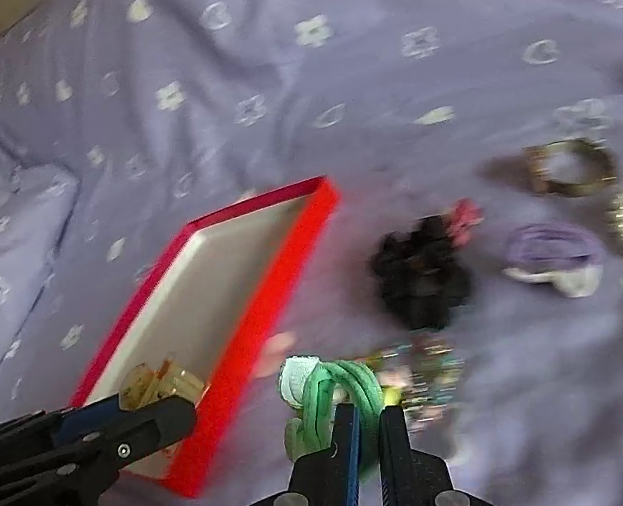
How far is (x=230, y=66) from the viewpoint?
569 millimetres

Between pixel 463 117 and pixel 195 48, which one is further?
pixel 195 48

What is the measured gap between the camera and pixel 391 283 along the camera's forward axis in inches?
9.88

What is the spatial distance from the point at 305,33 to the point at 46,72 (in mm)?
513

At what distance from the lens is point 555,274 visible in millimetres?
201

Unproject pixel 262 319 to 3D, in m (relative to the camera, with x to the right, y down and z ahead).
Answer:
(-0.034, 0.045, 0.300)

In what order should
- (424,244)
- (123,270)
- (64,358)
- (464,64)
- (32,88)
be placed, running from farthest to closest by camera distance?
(32,88)
(123,270)
(64,358)
(464,64)
(424,244)

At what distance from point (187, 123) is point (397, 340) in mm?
504

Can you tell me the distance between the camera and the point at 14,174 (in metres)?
0.85

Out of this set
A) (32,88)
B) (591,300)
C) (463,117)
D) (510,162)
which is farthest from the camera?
(32,88)

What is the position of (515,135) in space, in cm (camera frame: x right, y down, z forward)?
(15.5, -9.5, 30.8)

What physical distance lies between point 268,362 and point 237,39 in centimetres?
45.1

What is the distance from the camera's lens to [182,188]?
60.5 cm

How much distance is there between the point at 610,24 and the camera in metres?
0.34

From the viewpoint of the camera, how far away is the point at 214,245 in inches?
18.85

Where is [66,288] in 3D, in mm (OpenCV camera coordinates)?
(-408, 47, 650)

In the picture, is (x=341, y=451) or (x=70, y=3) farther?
(x=70, y=3)

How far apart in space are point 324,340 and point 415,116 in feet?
0.81

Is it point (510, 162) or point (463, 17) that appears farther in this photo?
point (463, 17)

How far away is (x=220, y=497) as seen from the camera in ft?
0.72

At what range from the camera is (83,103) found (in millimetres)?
685

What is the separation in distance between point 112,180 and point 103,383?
1.458ft

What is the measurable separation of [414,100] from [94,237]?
1.843 feet
